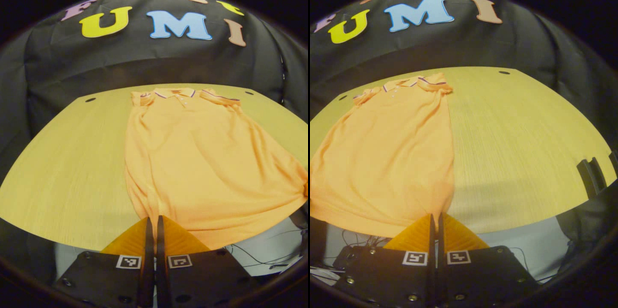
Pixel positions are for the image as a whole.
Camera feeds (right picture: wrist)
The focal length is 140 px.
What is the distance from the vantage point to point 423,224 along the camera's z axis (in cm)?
10.8

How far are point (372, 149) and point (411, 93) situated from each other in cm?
24.7

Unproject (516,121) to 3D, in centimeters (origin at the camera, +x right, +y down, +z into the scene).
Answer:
(11.0, -7.5, 26.0)

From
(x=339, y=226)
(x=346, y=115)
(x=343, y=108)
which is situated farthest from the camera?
(x=343, y=108)

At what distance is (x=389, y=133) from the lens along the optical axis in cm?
22.9

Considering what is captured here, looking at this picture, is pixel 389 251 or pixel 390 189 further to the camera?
pixel 390 189

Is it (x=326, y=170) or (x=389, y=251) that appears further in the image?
(x=326, y=170)

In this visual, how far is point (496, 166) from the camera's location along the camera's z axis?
7.38 inches

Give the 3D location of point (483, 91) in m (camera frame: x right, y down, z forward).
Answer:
(0.063, -0.197, 0.350)

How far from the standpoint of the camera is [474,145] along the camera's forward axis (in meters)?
0.212

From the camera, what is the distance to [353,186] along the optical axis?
150mm

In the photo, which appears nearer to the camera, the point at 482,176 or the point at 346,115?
the point at 482,176

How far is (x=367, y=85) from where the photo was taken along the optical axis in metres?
0.521

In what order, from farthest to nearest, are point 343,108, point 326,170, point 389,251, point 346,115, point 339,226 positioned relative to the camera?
1. point 343,108
2. point 346,115
3. point 326,170
4. point 339,226
5. point 389,251

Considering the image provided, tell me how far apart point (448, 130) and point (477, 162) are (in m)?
0.087

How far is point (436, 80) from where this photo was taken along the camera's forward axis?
0.391 metres

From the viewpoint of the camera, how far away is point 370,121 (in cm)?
25.6

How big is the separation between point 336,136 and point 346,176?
16.8cm

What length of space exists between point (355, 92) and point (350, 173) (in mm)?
612

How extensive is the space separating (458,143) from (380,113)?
0.230m

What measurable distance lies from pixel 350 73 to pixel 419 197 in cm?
92.9

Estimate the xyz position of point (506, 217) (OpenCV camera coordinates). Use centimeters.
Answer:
(5.4, 8.2, 14.0)

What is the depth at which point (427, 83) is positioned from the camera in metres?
0.333
